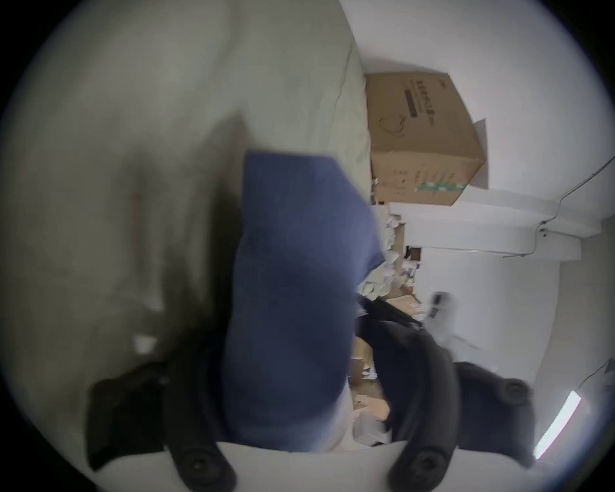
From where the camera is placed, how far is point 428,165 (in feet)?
2.039

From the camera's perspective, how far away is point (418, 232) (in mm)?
2424

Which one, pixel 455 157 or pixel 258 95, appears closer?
pixel 258 95

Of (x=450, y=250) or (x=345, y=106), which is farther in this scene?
(x=450, y=250)

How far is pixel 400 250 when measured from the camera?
1.586 metres

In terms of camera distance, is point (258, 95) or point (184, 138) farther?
point (258, 95)

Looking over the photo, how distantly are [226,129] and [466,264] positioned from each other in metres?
3.202

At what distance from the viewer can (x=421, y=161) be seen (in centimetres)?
61.5

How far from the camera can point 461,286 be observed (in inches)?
84.05

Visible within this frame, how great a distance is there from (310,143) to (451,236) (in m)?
2.968

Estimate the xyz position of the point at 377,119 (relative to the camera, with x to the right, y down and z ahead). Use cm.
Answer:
(29.9, -54.3, 64.8)

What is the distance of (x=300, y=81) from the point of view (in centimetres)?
11.8

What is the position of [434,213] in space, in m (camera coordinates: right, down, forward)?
(1.834, -0.473, 2.284)

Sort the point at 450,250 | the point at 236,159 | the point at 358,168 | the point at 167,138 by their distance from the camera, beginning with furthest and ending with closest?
the point at 450,250
the point at 358,168
the point at 236,159
the point at 167,138

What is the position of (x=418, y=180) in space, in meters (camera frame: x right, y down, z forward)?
(0.522, -0.311, 0.748)

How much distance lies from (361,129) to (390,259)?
451 millimetres

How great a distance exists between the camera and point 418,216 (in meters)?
2.434

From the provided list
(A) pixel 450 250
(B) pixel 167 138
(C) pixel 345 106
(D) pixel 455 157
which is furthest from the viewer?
(A) pixel 450 250

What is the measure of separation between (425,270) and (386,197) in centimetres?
197.9

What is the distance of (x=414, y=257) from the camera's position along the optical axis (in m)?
2.455

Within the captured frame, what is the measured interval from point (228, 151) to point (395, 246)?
1744 millimetres

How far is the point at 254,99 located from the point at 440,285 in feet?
9.961

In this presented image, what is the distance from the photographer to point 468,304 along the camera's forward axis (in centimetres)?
203.6
